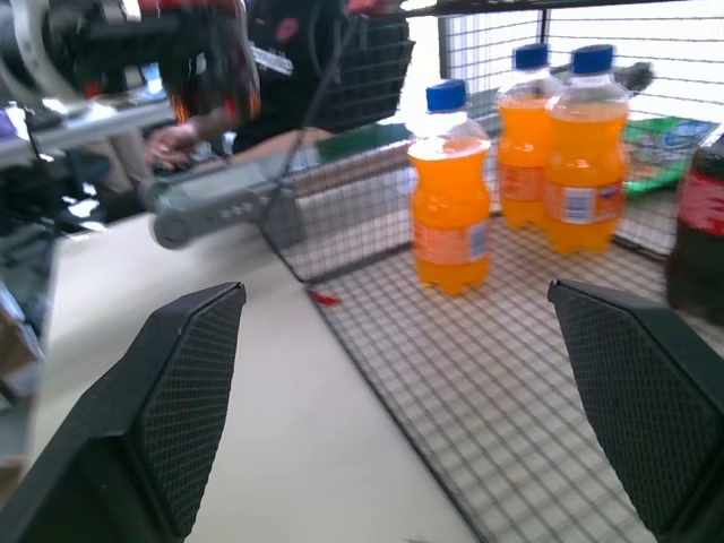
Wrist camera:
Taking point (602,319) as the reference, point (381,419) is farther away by 7.7 inches.
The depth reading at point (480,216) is 13.0 inches.
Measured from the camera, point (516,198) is 16.4 inches away.
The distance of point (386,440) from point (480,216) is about 6.8 inches.
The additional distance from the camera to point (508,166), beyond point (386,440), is 5.7 inches.
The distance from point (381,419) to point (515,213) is 9.9 inches.
